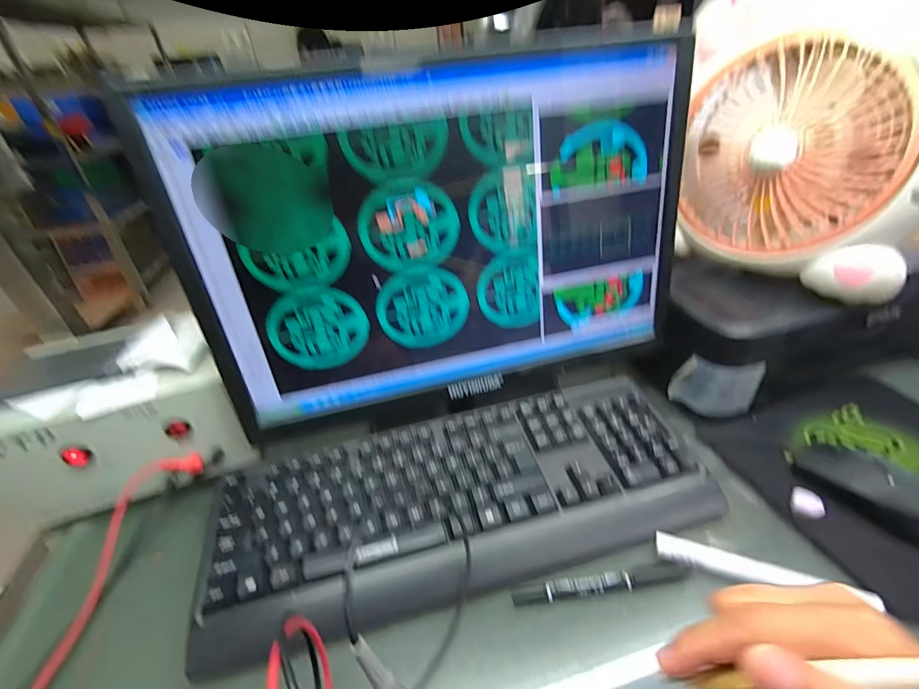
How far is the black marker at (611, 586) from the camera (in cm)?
31.6
